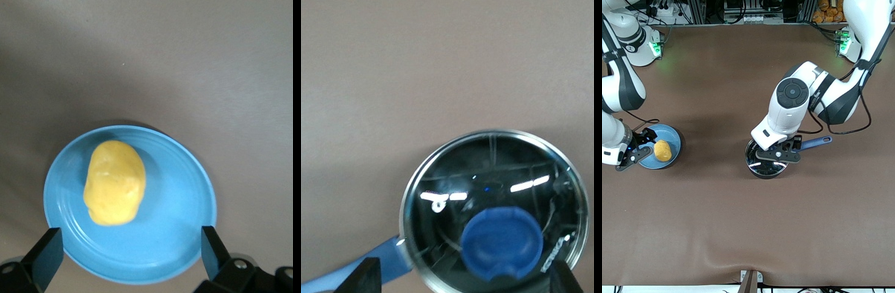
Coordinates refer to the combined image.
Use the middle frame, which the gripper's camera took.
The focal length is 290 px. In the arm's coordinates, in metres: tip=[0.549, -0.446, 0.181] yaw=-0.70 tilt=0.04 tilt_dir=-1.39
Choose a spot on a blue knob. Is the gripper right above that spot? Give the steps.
Blue knob: at (503, 242)
Going straight down, the gripper lands at: (467, 245)
Offset right in the picture: about 0.026 m
Offset up in the picture: about 0.001 m
Picture right, in the arm's axes = (cos(yaw), sin(yaw)) = (cos(-0.70), sin(-0.70)) = (0.765, -0.644)
Picture up, in the arm's axes = (-sin(yaw), cos(yaw)) = (0.644, 0.765)
Move = offset right * picture right + offset up * picture up = 0.026 * (0.765, -0.644) + 0.001 * (0.644, 0.765) = (0.021, -0.016) m
Target = tip + move = (0.549, -0.446) + (0.021, -0.016) = (0.570, -0.462) m
Length of the move = sqrt(0.021^2 + (-0.016)^2) = 0.026 m
Lined up (within 0.02 m)? 0.026 >= 0.02, so no
